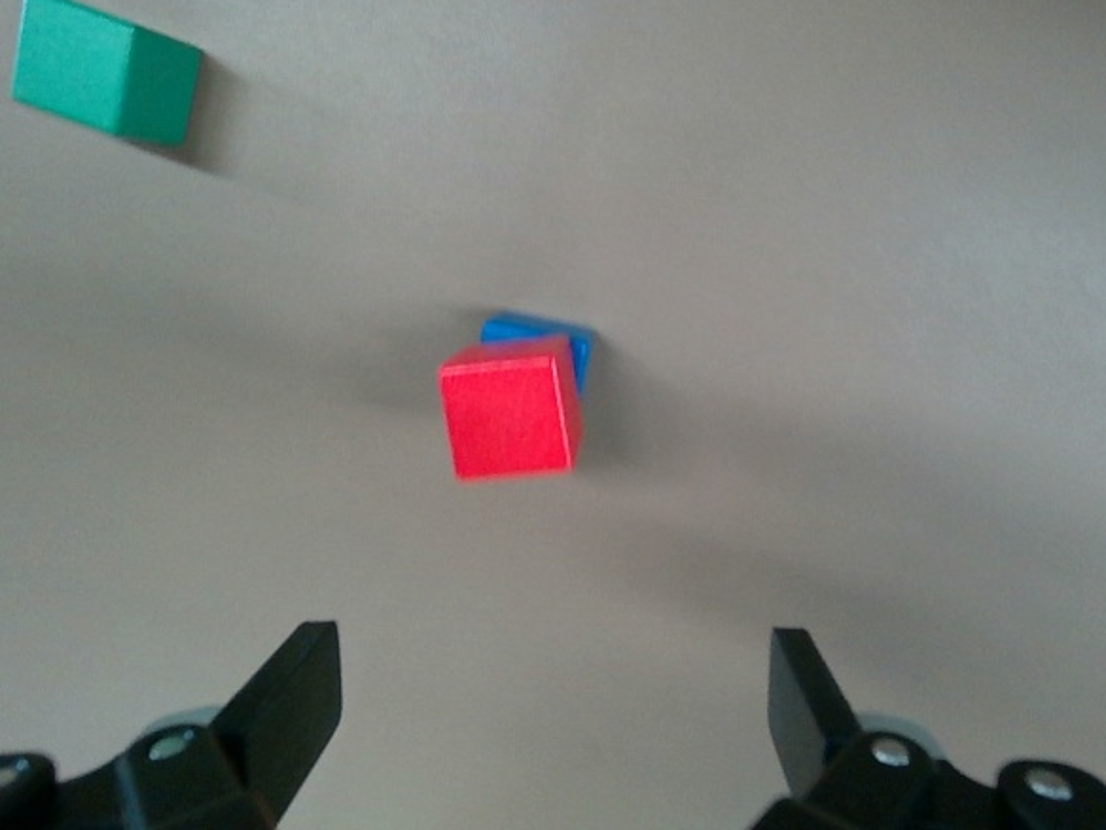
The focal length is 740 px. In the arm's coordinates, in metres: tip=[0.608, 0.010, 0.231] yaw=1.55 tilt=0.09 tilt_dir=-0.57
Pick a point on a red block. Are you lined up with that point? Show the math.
Red block: pixel (512, 402)
Spot straight below the gripper: (606, 406)
Gap right in the picture ≈ -0.034 m
Gap up in the picture ≈ 0.024 m
Picture right, in the arm's axes = (cos(yaw), sin(yaw)) = (cos(1.55), sin(1.55)) = (0.021, 1.000)
Picture up, in the arm's axes = (-sin(yaw), cos(yaw)) = (-1.000, 0.021)
Move = gap right × picture right + gap up × picture up = -0.034 × (0.021, 1.000) + 0.024 × (-1.000, 0.021) = (-0.025, -0.033) m
Goal = tip + move = (0.608, 0.010) + (-0.025, -0.033) = (0.583, -0.023) m
Length of the move = √((-0.025)² + (-0.033)²) = 0.041 m
Lined up (within 0.02 m)? 0.041 ≥ 0.02, so no
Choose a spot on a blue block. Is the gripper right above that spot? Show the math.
Blue block: pixel (512, 326)
Spot straight below the gripper: (606, 406)
Gap right in the picture ≈ -0.042 m
Gap up in the picture ≈ 0.048 m
Picture right, in the arm's axes = (cos(yaw), sin(yaw)) = (cos(1.55), sin(1.55)) = (0.021, 1.000)
Picture up, in the arm's axes = (-sin(yaw), cos(yaw)) = (-1.000, 0.021)
Move = gap right × picture right + gap up × picture up = -0.042 × (0.021, 1.000) + 0.048 × (-1.000, 0.021) = (-0.049, -0.041) m
Goal = tip + move = (0.608, 0.010) + (-0.049, -0.041) = (0.559, -0.031) m
Length of the move = √((-0.049)² + (-0.041)²) = 0.064 m
Lined up (within 0.02 m)? 0.064 ≥ 0.02, so no
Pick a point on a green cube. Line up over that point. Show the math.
Green cube: pixel (89, 67)
Spot straight below the gripper: (606, 406)
Gap right in the picture ≈ -0.222 m
Gap up in the picture ≈ 0.165 m
Picture right, in the arm's axes = (cos(yaw), sin(yaw)) = (cos(1.55), sin(1.55)) = (0.021, 1.000)
Picture up, in the arm's axes = (-sin(yaw), cos(yaw)) = (-1.000, 0.021)
Move = gap right × picture right + gap up × picture up = -0.222 × (0.021, 1.000) + 0.165 × (-1.000, 0.021) = (-0.170, -0.219) m
Goal = tip + move = (0.608, 0.010) + (-0.170, -0.219) = (0.438, -0.209) m
Length of the move = √((-0.170)² + (-0.219)²) = 0.277 m
Lined up before moving (within 0.02 m)? 0.277 ≥ 0.02, so no
